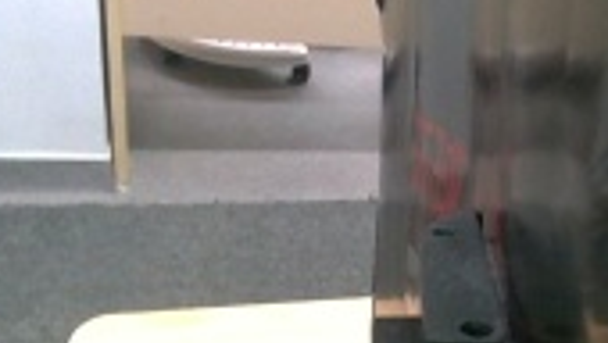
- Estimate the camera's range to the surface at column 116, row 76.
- It's roughly 154.7 cm from the lens.
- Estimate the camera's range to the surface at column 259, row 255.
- It's roughly 151.1 cm from the lens.
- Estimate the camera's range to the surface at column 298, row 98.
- It's roughly 207.5 cm from the lens.
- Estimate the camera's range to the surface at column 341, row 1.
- It's roughly 156.0 cm from the lens.
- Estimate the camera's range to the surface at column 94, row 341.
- It's roughly 47.8 cm from the lens.
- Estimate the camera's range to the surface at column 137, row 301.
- It's roughly 137.8 cm from the lens.
